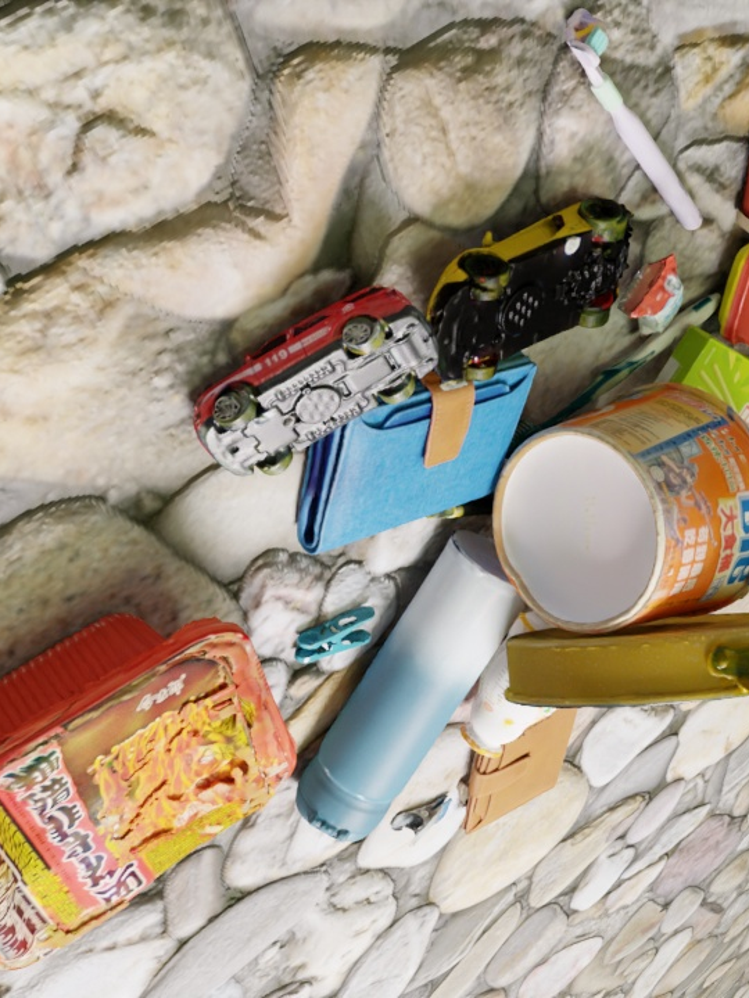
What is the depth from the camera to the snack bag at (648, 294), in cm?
75.0
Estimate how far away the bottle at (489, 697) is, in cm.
91.2
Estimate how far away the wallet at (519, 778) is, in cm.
102.2
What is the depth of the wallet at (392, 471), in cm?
69.7
